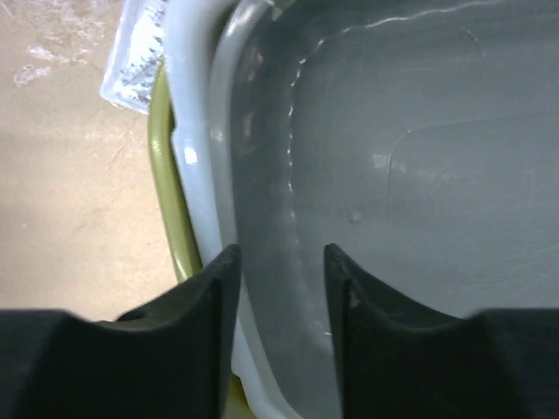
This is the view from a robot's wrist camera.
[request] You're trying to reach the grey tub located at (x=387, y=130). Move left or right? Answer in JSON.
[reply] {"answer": "right"}
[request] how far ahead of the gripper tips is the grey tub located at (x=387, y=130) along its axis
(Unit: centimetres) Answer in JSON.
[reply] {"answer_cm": 8.8}
